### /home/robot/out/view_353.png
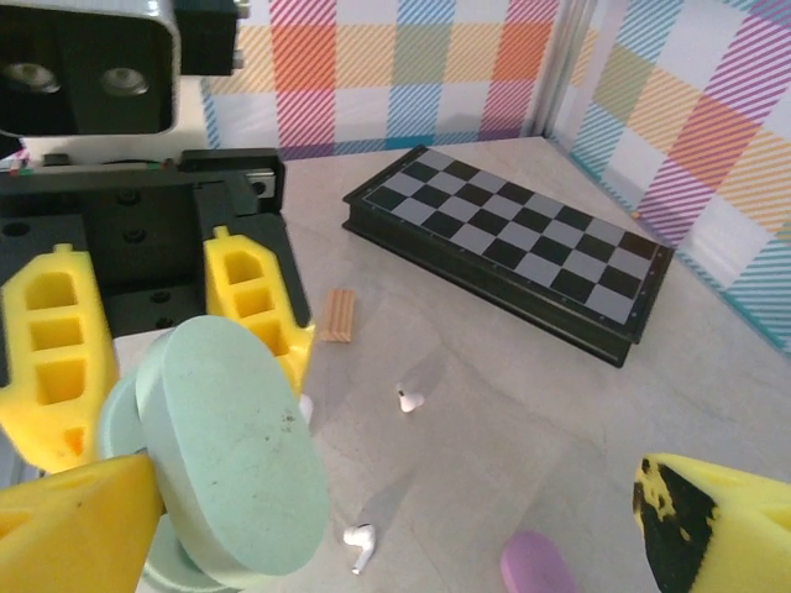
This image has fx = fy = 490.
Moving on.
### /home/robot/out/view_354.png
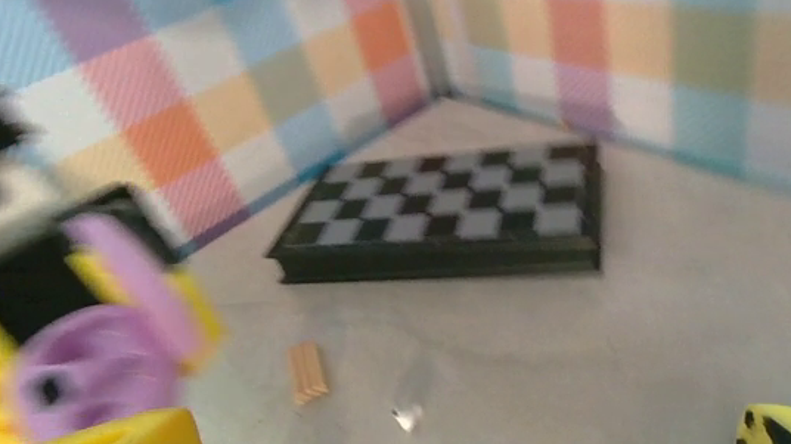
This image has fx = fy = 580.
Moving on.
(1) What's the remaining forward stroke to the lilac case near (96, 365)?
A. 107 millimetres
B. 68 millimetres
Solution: B. 68 millimetres
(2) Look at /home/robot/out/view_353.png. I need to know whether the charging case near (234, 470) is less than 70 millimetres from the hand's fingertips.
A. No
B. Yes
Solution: B. Yes
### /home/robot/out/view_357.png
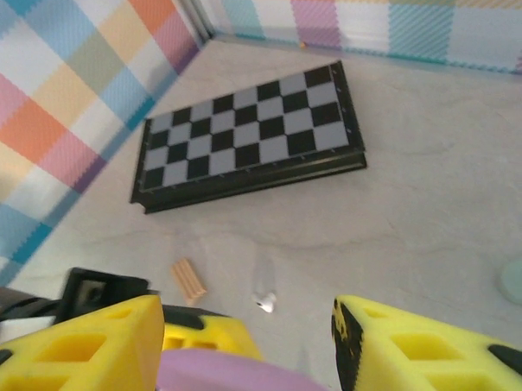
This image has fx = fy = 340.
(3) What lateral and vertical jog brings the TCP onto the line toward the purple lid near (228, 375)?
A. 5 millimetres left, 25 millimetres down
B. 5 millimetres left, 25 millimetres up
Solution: A. 5 millimetres left, 25 millimetres down
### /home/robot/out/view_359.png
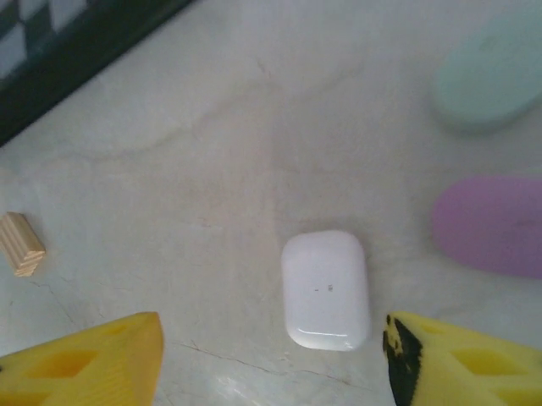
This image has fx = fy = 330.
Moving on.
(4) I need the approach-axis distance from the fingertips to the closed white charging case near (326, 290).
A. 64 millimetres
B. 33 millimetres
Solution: A. 64 millimetres
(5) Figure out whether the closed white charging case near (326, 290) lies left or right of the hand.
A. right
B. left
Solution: A. right
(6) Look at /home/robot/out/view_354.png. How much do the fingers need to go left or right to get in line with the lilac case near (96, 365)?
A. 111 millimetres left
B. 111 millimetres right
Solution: A. 111 millimetres left
